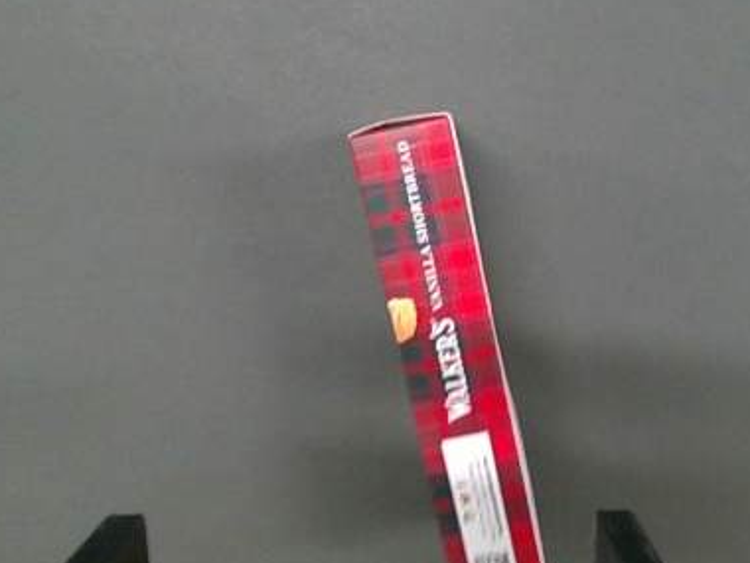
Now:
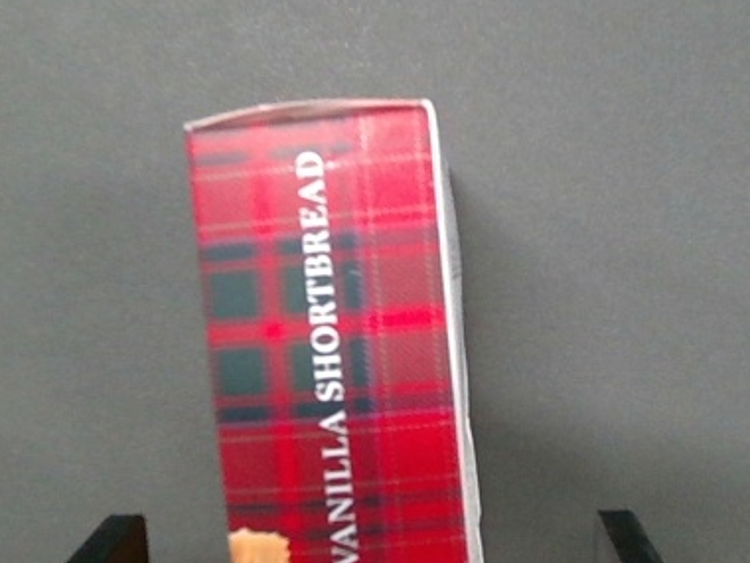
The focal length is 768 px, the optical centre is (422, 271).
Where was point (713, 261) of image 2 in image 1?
[601, 150]
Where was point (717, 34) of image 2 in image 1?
[590, 21]
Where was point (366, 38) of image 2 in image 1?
[393, 49]
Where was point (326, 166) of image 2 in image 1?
[408, 144]
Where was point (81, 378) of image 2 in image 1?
[260, 260]
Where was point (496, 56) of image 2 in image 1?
[467, 50]
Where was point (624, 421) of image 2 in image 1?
[561, 244]
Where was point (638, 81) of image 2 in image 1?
[549, 54]
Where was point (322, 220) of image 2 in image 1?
[410, 166]
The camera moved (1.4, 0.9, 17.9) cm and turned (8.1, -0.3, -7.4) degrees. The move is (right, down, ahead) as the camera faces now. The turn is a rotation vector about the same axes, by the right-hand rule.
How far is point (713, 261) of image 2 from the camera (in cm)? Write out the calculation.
In image 1: (601, 150)
Lens distortion: small
With the camera's turn undone = (601, 150) rotated by (-8.1, 0.3, 7.4) degrees = (610, 283)
Parallax in x = 610 - 713 = -103 px
Pixels from centre = 610 - 422 = 188 px
Depth = (focal length · move right - pixels from centre · move ahead) / parallax = (768 · 1.4 - 188 · 17.9) / (-103) = (1075.2 - 3365.2) / (-103) = -2290 / (-103) = 22.2 cm
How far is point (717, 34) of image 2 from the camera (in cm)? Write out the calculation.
In image 1: (590, 21)
Lens distortion: small
With the camera's turn undone = (590, 21) rotated by (-8.1, 0.3, 7.4) degrees = (612, 159)
Parallax in y = 159 - 34 = 125 px
Pixels from centre = 159 - 271 = -112 px
Depth = (focal length · move down - pixels from centre · move ahead) / parallax = (768 · 0.9 - (-112) · 17.9) / 125 = (691.2 - (-2004.8)) / 125 = 2696 / 125 = 21.6 cm
